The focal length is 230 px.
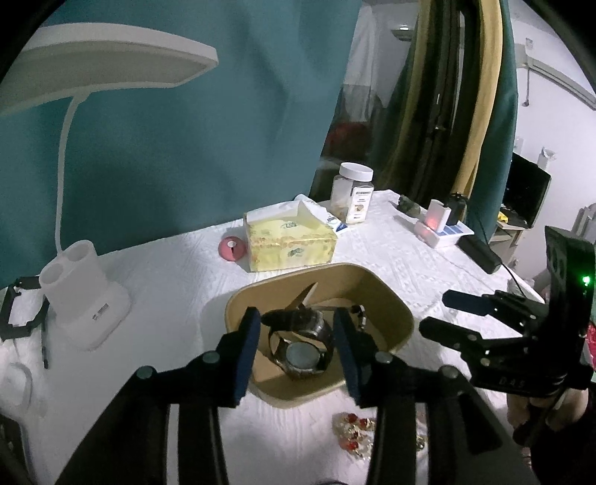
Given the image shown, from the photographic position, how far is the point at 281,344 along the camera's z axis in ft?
0.676

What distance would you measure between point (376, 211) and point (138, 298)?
515mm

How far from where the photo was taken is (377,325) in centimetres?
24.4

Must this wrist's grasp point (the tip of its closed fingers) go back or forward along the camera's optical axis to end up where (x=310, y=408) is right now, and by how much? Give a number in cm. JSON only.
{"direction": "forward", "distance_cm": 4.0}

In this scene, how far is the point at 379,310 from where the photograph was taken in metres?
0.241

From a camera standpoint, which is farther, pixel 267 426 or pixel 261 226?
pixel 261 226

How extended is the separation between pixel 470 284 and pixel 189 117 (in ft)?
1.738

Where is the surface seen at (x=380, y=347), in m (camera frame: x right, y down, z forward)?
(0.093, 0.102, 0.224)

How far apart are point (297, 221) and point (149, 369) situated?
0.887ft

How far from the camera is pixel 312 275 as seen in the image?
0.796ft

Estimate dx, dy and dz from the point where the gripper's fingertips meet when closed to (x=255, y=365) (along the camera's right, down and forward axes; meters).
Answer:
(-0.037, 0.069, 0.064)

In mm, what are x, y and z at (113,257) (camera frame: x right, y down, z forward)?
(-293, 6, 282)

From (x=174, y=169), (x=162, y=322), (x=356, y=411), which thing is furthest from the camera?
(x=174, y=169)

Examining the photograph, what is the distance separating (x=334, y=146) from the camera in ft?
4.190

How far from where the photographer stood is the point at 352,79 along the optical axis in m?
1.011

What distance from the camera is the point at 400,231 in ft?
1.509

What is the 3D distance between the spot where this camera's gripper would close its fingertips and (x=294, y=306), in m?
0.121

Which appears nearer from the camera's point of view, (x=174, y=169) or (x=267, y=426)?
(x=267, y=426)

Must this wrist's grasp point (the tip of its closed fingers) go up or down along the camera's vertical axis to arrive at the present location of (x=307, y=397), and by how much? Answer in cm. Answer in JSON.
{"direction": "down", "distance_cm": 6.3}

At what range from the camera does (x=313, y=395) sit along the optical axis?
0.442 ft

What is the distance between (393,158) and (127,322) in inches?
52.81

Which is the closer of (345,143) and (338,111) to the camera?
(338,111)

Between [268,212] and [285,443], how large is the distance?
10.36 inches

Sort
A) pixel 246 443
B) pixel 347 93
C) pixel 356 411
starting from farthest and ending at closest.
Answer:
pixel 347 93
pixel 356 411
pixel 246 443

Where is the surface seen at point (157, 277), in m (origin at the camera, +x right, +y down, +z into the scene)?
(-0.190, 0.032, 0.272)

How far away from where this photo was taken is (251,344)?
0.315ft

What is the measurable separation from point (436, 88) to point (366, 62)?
505mm
